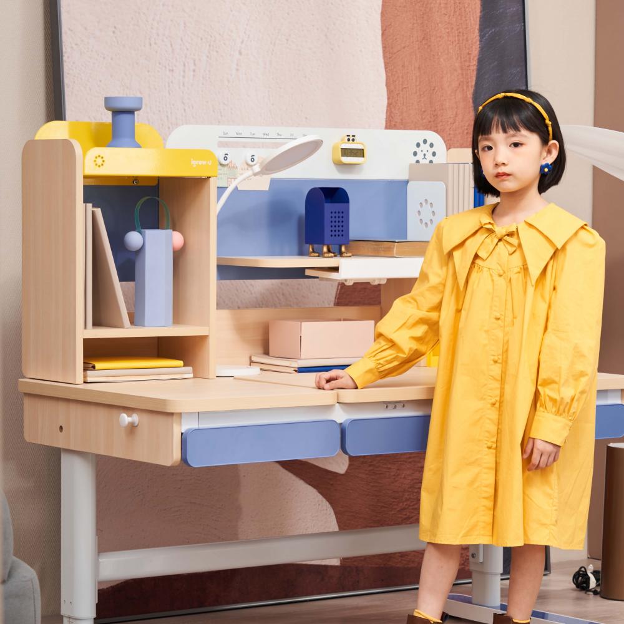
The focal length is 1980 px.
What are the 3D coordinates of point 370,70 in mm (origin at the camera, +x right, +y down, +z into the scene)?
(160, -656, 5382)

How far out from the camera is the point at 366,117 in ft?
17.7

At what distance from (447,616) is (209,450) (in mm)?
1818

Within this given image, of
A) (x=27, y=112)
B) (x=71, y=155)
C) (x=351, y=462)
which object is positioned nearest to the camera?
(x=71, y=155)

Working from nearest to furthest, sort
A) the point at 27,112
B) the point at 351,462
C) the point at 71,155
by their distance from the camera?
the point at 71,155 < the point at 27,112 < the point at 351,462

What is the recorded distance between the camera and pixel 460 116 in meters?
5.63

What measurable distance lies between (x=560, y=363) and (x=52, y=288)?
3.39ft

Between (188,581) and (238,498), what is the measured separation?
266 millimetres

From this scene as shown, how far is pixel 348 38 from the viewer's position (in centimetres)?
530

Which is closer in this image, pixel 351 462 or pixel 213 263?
pixel 213 263

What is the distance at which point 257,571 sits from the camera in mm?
5216

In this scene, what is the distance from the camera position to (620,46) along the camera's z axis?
19.5ft

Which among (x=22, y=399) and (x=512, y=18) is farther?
(x=512, y=18)

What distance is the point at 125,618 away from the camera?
4862 mm

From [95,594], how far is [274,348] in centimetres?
92

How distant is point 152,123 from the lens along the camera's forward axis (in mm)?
4830

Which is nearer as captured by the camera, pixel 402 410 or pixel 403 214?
pixel 402 410

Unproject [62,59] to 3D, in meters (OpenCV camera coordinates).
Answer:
(-0.58, -0.58, 4.58)

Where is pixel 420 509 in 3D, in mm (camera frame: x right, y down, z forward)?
(203, 368, 3693)

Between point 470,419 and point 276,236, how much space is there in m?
1.21

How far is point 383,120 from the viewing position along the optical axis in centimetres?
542

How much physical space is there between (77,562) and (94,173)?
0.75 meters

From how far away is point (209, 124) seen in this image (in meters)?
4.94
